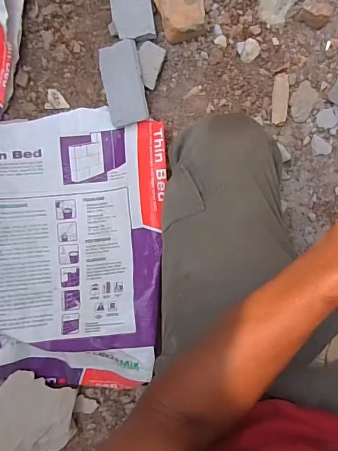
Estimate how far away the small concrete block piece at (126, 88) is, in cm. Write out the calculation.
Edge pixels: (114, 43), (131, 125)
Physical size ~ 15.4 cm
Size in the image = sqrt((131 - 114)**2 + (125 - 43)**2) = 84 px
Focal length ~ 380 px
Depth = focal length * physical size / size in the image = 380 * 15.4 / 84 = 69.7 cm
